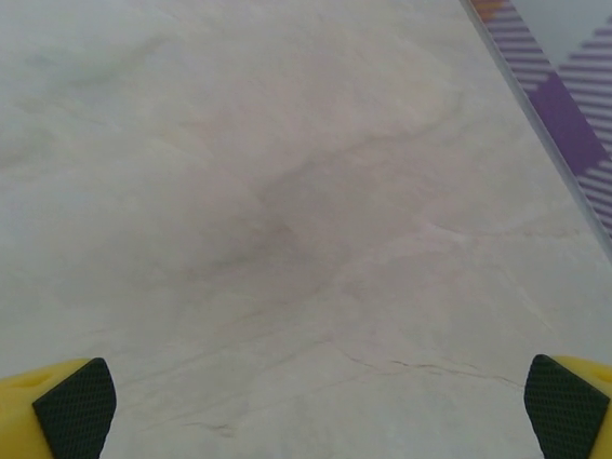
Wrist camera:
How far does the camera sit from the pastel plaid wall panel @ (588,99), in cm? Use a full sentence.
The pastel plaid wall panel @ (588,99) appears at a camera distance of 32.8 centimeters.

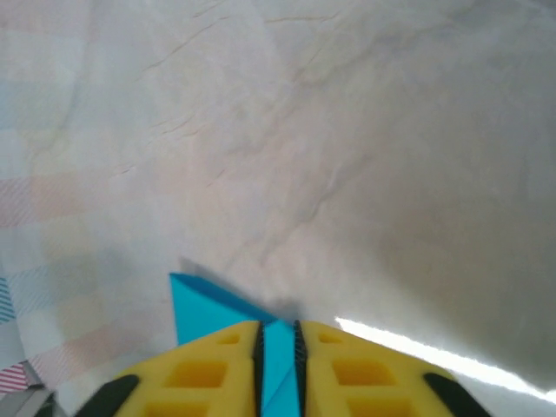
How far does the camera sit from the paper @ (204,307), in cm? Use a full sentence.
The paper @ (204,307) appears at a camera distance of 16.0 centimeters.

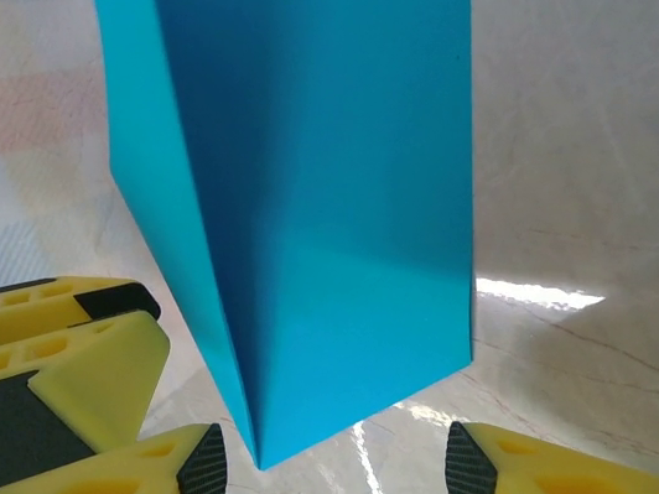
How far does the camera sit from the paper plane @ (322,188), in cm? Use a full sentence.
The paper plane @ (322,188) appears at a camera distance of 10.9 centimeters.

